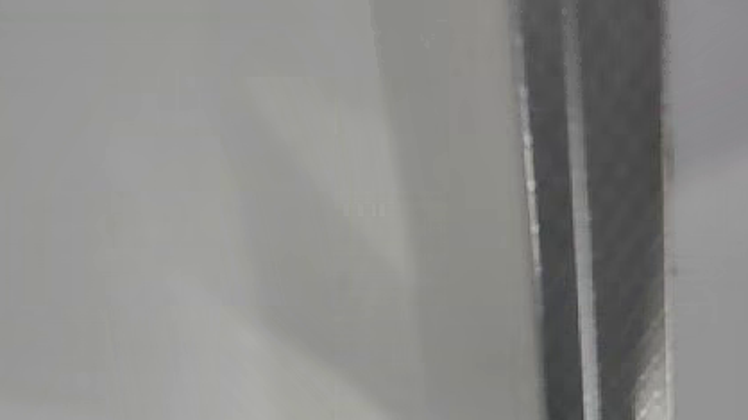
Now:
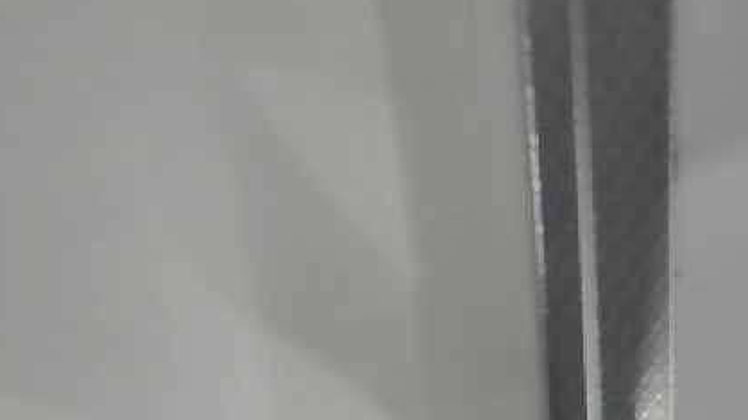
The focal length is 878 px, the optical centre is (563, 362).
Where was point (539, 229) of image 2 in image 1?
[534, 228]
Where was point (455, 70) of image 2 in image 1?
[451, 72]
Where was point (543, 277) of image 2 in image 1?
[540, 277]
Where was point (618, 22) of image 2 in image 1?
[612, 22]
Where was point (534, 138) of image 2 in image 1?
[528, 137]
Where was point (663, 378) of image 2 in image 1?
[660, 375]
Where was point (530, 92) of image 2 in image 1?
[525, 92]
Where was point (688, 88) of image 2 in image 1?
[682, 87]
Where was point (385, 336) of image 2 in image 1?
[385, 337]
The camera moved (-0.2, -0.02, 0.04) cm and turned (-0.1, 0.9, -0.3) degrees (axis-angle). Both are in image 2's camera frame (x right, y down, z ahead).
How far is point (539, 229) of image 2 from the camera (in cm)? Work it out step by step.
Same point in image 1: (534, 228)
Lens distortion: small
With the camera's turn undone = (534, 228) rotated by (0.1, -0.9, 0.3) degrees = (521, 226)
Disparity in x = 521 − 539 = -18 px
Pixels from centre = 521 − 563 = -42 px
Depth = (focal length × move right − pixels from centre × move ahead) ÷ disparity = (878 × (-0.2) − (-42) × 0.04) ÷ (-18) = (-175.6 − (-1.68)) ÷ (-18) = -173.92 ÷ (-18) = 9.7 cm
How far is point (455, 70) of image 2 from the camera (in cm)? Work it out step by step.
Same point in image 1: (451, 72)
Lens distortion: small
With the camera's turn undone = (451, 72) rotated by (0.1, -0.9, 0.3) degrees = (438, 69)
Disparity in x = 438 − 455 = -17 px
Pixels from centre = 438 − 563 = -125 px
Depth = (focal length × move right − pixels from centre × move ahead) ÷ disparity = (878 × (-0.2) − (-125) × 0.04) ÷ (-17) = (-175.6 − (-5)) ÷ (-17) = -170.6 ÷ (-17) = 10.0 cm
